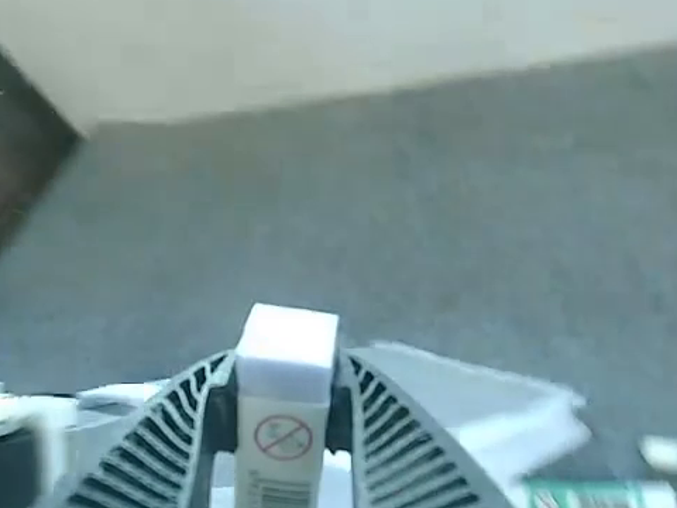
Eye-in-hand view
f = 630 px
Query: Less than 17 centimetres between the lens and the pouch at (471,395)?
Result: no
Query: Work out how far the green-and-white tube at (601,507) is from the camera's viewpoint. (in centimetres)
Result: 27.9
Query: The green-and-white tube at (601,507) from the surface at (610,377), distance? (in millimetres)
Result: 72
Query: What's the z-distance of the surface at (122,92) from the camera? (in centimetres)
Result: 72.1
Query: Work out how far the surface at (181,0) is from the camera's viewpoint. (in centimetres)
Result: 58.0
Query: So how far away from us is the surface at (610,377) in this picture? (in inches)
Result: 12.9
